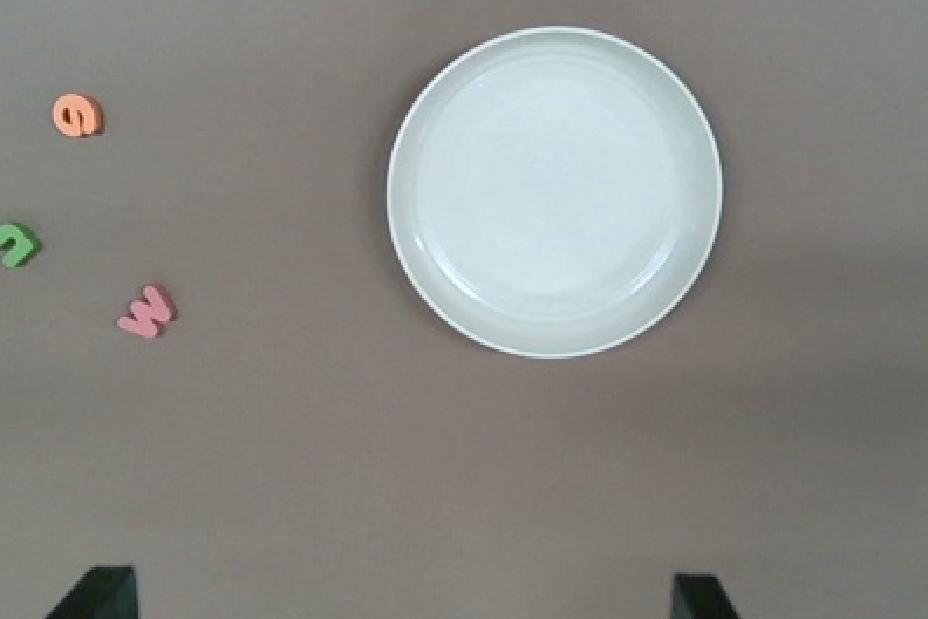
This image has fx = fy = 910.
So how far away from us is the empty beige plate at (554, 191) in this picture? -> 55.7 cm
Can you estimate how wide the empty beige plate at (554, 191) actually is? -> 20.1 cm
